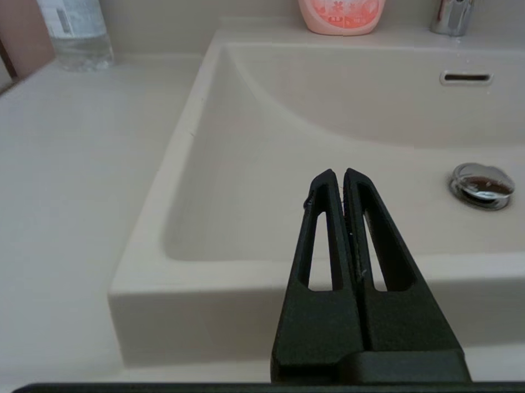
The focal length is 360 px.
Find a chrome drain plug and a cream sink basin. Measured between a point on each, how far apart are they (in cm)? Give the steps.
Chrome drain plug: pixel (481, 185), depth ≈ 39.0 cm
Cream sink basin: pixel (285, 160), depth ≈ 37.9 cm
Difference across the image ≈ 21.4 cm
Depth difference = 39.0 - 37.9 = 1.1 cm
Distance = sqrt(difference across the image^2 + depth difference^2) = sqrt(21.4^2 + 1.1^2) = 21.4 cm
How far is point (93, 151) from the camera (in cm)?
31.5
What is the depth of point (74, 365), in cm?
17.6
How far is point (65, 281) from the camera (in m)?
0.21
